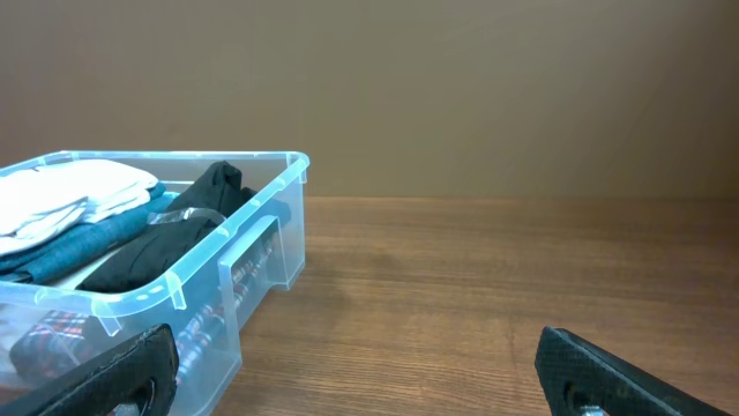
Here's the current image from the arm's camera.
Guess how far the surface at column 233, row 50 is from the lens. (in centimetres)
55.8 centimetres
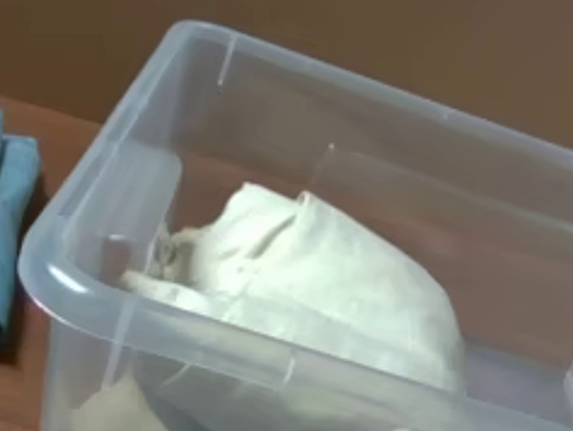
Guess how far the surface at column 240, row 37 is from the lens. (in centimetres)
42.4 centimetres
